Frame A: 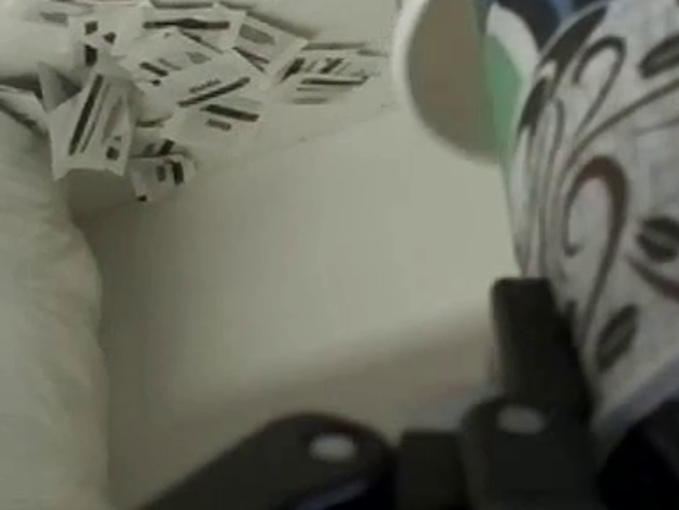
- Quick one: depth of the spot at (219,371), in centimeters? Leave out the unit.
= 48.4
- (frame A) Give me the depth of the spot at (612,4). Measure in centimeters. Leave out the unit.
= 16.4
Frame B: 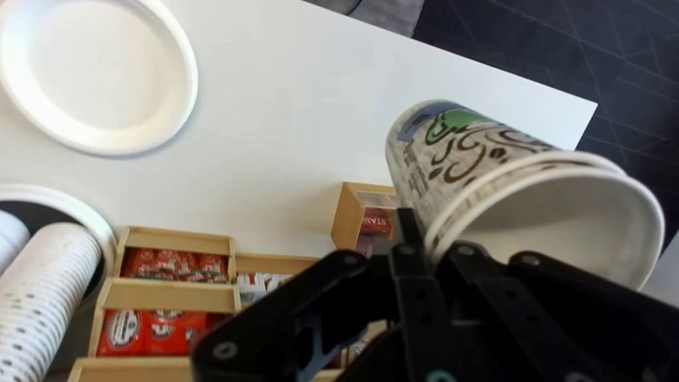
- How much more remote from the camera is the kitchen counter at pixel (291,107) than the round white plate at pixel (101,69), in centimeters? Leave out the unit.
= 9.2
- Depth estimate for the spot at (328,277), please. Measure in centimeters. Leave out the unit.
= 11.1
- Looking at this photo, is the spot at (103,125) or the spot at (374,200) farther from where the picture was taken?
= spot at (374,200)
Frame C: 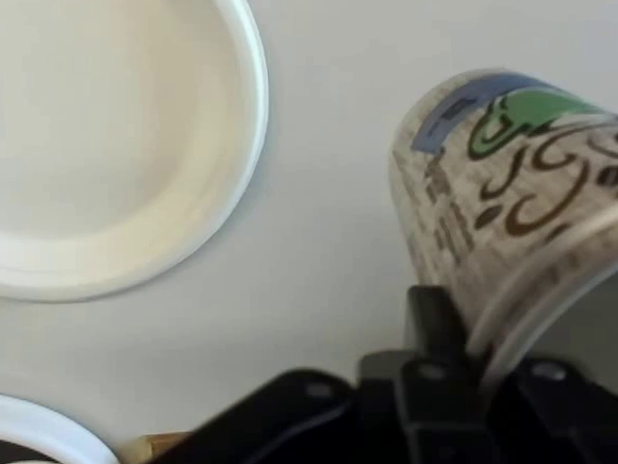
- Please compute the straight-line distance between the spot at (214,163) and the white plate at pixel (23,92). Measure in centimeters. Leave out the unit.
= 10.1
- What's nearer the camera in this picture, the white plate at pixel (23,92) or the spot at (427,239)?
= spot at (427,239)
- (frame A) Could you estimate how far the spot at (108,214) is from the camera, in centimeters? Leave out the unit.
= 51.2
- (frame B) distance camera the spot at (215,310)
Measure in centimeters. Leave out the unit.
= 50.6
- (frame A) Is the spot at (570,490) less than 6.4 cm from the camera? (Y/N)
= N
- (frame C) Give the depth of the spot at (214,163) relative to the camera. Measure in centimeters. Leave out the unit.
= 41.7
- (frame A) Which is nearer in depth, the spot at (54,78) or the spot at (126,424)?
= spot at (54,78)
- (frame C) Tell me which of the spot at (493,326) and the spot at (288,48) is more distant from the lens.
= spot at (288,48)
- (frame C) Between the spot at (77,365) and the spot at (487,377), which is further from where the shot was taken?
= spot at (77,365)
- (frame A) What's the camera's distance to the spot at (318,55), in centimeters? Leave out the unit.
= 43.1
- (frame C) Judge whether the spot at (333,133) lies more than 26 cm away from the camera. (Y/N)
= Y
